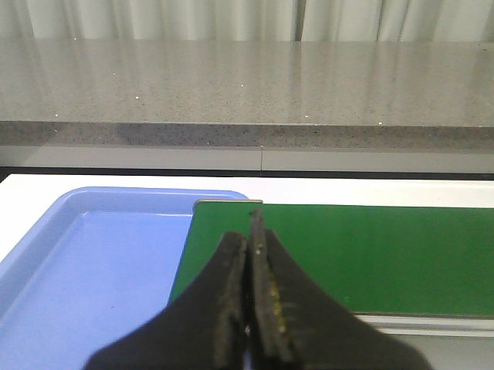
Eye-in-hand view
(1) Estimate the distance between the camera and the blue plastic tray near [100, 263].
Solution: Roughly 0.440m.
